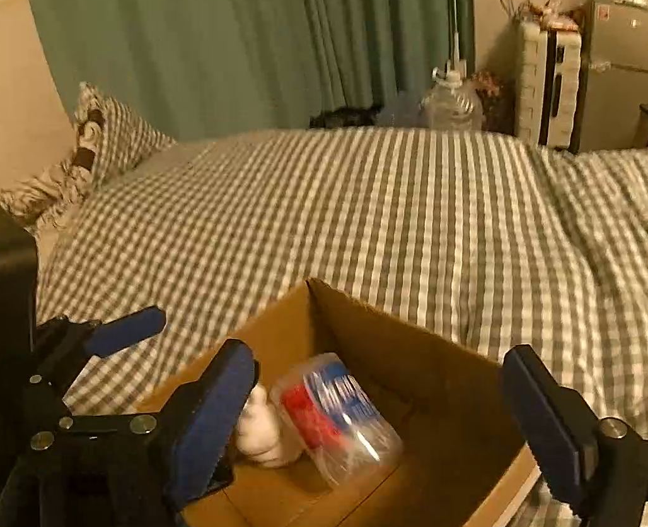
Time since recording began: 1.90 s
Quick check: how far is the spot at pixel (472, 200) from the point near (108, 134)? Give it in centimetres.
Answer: The distance separating the spot at pixel (472, 200) and the point near (108, 134) is roughly 65.0 centimetres.
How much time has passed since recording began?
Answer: 1.90 seconds have passed since recording began.
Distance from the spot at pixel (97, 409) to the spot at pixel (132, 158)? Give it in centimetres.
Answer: The estimated distance from the spot at pixel (97, 409) to the spot at pixel (132, 158) is 56.6 centimetres.
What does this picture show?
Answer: It shows black gripper fingers with blue pads around an open box of items, with a bed covered in checkered fabric behind it.
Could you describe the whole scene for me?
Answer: An open cardboard box holding a clear plastic container with a red and blue label and a small white object sits in front of a bed with checkered bedding. Black gripper parts with dark blue pads reach in from both sides. Behind the bed are a green curtain, a large clear bottle and some pale and grey furniture or appliances.
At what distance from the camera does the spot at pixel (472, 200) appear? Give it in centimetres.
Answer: The camera depth at the spot at pixel (472, 200) is 46.0 centimetres.
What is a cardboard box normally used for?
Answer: It is normally used for storing, packing or shipping things.
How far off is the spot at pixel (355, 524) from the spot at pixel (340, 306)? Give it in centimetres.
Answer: The direct distance between the spot at pixel (340, 306) and the spot at pixel (355, 524) works out to 17.1 centimetres.
